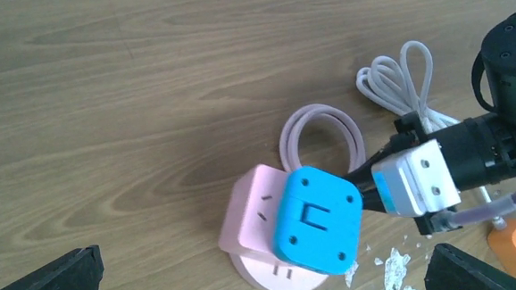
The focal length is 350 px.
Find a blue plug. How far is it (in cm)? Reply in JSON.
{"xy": [319, 219], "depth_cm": 22.9}
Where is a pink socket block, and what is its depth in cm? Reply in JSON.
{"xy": [247, 232], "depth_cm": 23.0}
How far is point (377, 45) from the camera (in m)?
0.464
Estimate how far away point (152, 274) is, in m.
0.283
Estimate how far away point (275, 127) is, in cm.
36.9
